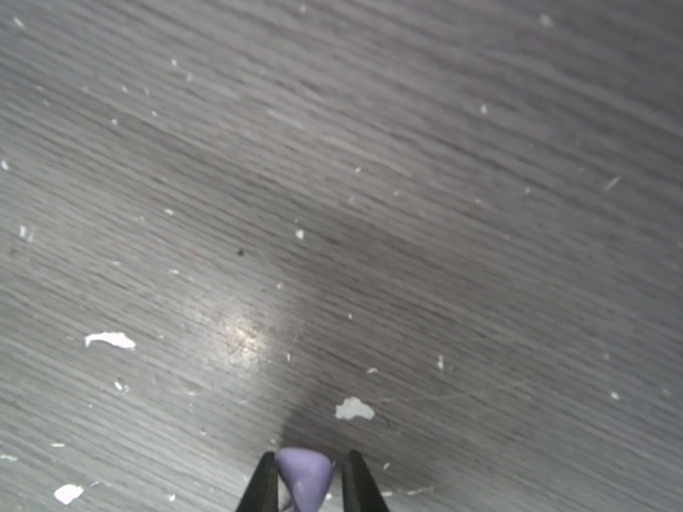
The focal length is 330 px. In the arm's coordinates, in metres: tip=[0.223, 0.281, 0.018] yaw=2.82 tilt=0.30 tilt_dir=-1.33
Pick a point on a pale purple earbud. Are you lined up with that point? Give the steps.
Pale purple earbud: pixel (304, 479)
Spot straight below the gripper: (308, 468)
Error right in the image ≈ 0.000 m
Error up in the image ≈ -0.002 m
Image right, in the arm's axes = (cos(yaw), sin(yaw)) = (cos(2.82), sin(2.82)) = (-0.949, 0.316)
Image up, in the arm's axes = (-sin(yaw), cos(yaw)) = (-0.316, -0.949)
Move = error right × image right + error up × image up = 0.000 × (-0.949, 0.316) + (-0.002) × (-0.316, -0.949) = (0.001, 0.002) m
Target = tip + move = (0.223, 0.281) + (0.001, 0.002) = (0.224, 0.283) m
Distance to move = √(0.001² + 0.002²) = 0.002 m
Lined up (within 0.02 m)? 0.002 < 0.02, so yes
